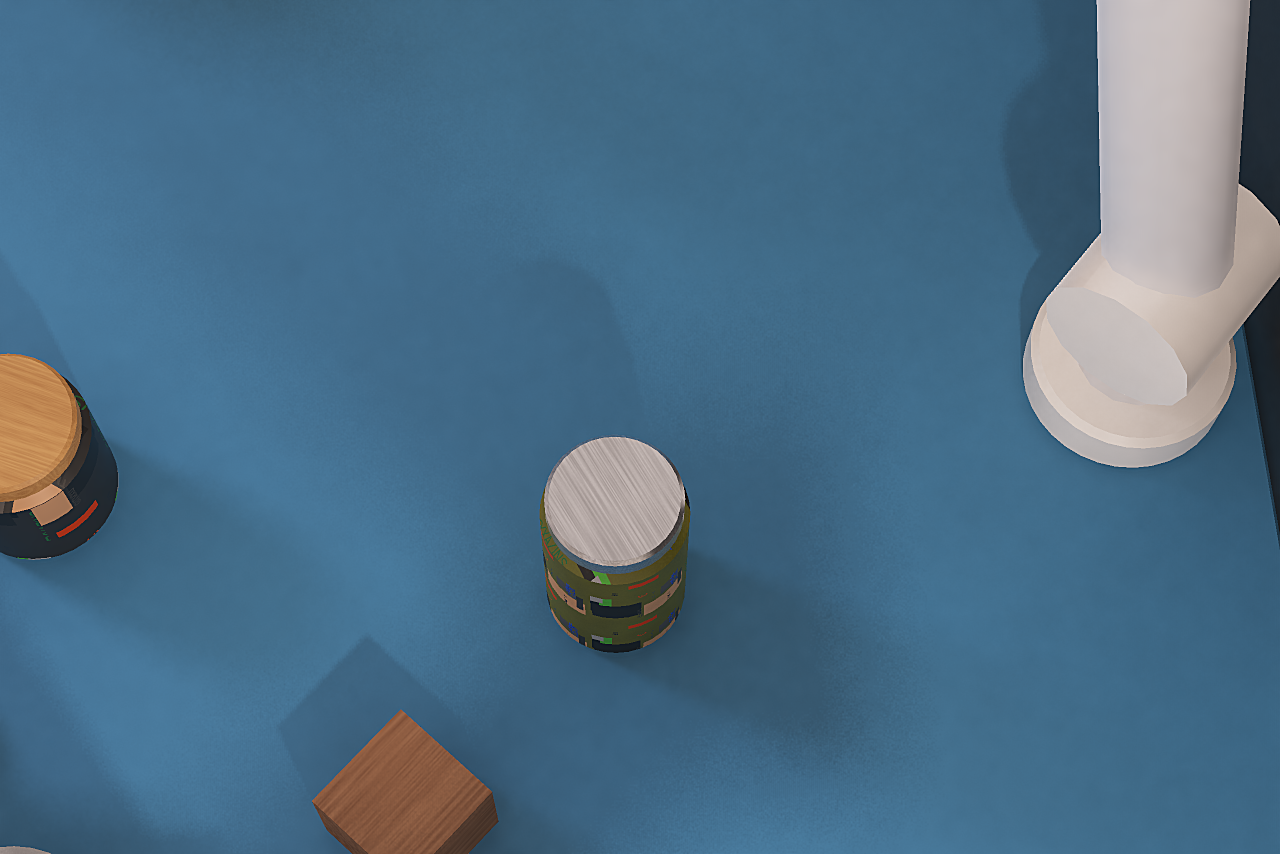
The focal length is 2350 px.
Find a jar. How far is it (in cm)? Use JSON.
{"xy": [615, 543], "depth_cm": 108.9}
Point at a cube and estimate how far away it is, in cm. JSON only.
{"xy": [406, 797], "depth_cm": 111.6}
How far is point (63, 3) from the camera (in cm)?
135.7
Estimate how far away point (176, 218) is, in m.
1.303
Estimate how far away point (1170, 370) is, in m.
1.131
